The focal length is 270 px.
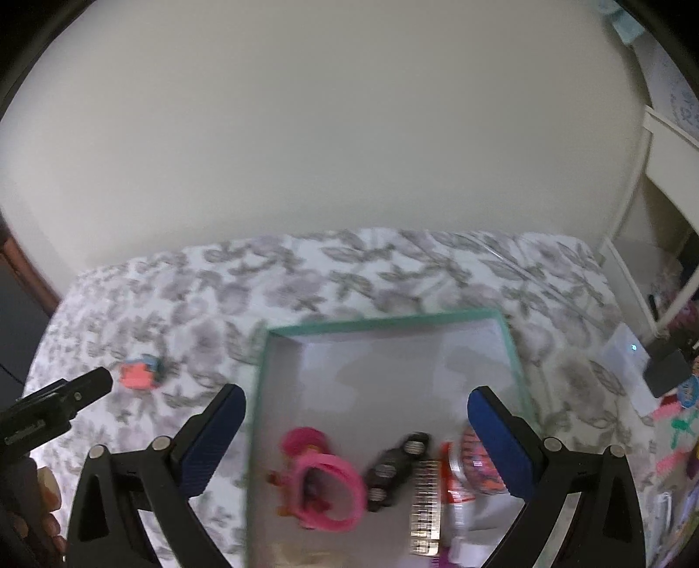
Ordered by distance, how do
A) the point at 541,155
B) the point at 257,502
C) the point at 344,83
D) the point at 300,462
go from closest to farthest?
the point at 300,462 → the point at 257,502 → the point at 344,83 → the point at 541,155

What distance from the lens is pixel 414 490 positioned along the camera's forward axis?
158mm

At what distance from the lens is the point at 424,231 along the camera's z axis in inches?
14.13

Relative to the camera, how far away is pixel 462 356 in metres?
0.24

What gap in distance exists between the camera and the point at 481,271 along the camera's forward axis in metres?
0.30

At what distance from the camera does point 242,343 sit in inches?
11.14

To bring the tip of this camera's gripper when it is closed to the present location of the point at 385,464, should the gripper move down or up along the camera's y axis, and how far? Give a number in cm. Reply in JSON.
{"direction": "down", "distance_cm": 7.6}

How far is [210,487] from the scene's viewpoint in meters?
0.19

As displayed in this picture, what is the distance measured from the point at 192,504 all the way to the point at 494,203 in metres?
0.52

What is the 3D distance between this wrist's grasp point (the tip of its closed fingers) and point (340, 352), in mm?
131

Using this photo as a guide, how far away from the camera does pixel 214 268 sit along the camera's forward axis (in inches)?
14.62

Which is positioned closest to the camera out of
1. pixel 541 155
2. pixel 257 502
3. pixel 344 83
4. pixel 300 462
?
pixel 300 462

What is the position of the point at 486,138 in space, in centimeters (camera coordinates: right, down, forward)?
(17.1, -21.9, 26.7)

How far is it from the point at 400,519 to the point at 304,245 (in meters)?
0.35

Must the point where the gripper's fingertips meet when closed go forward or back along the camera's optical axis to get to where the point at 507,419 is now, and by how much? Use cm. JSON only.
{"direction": "back", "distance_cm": 5.5}

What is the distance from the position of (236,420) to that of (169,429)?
227mm

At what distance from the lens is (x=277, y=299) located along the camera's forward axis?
31.6 centimetres

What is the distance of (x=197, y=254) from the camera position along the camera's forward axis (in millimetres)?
401

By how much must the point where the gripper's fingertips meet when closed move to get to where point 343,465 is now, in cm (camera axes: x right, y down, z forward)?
(-0.8, 6.2, 1.8)

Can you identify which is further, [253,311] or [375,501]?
[253,311]

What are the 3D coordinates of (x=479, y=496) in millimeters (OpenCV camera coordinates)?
(102, 153, 161)

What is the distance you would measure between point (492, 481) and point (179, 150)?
545mm

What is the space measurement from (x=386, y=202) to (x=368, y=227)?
1.80 inches

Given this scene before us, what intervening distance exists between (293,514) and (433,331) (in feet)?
0.68

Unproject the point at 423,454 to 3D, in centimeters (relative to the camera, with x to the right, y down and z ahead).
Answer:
(5.0, 10.6, 17.0)

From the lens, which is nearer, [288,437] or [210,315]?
[288,437]

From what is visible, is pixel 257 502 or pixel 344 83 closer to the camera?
pixel 257 502
